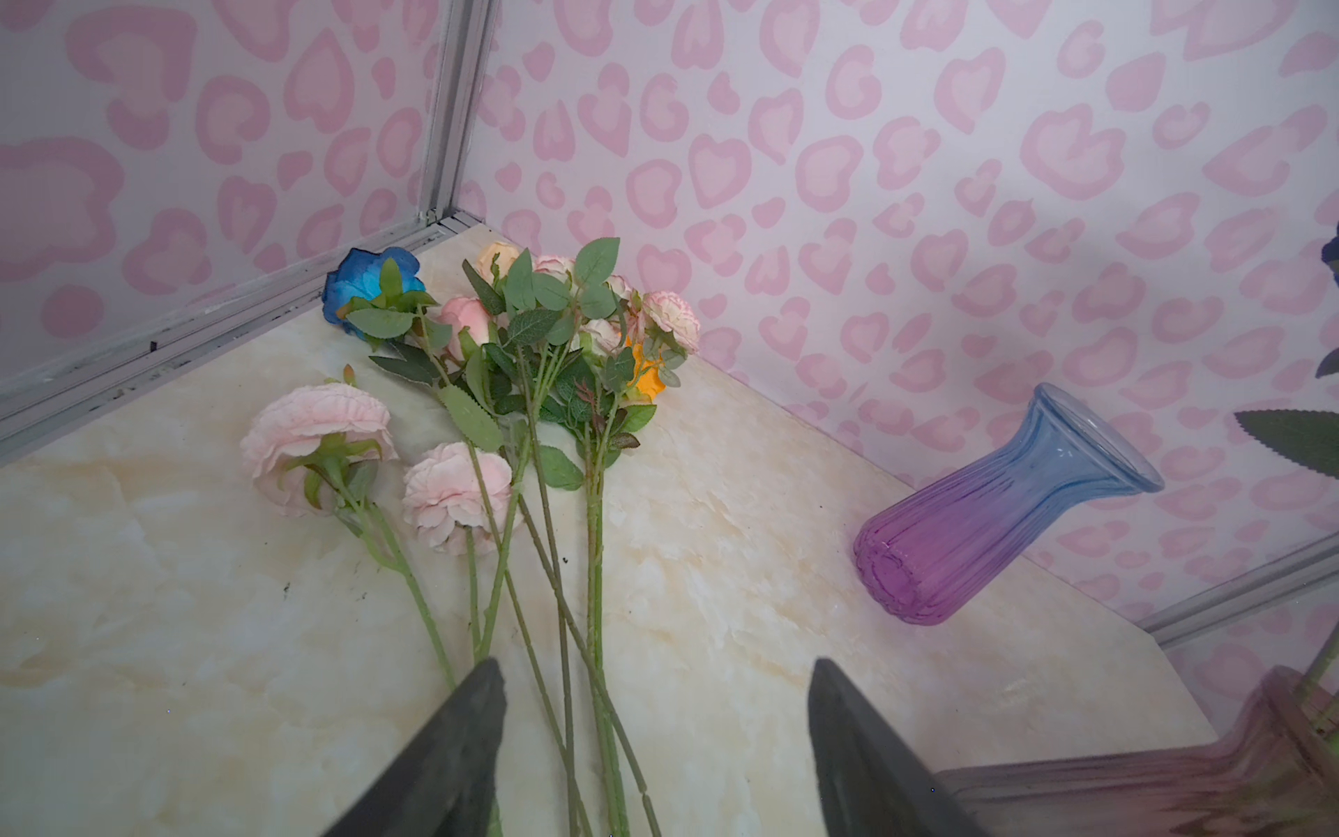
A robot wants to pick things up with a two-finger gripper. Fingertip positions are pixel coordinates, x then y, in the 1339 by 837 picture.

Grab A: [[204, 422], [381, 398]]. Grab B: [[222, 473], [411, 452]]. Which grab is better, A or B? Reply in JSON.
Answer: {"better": "B", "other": "slips"}

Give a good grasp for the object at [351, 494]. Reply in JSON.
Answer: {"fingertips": [[224, 478], [409, 447]]}

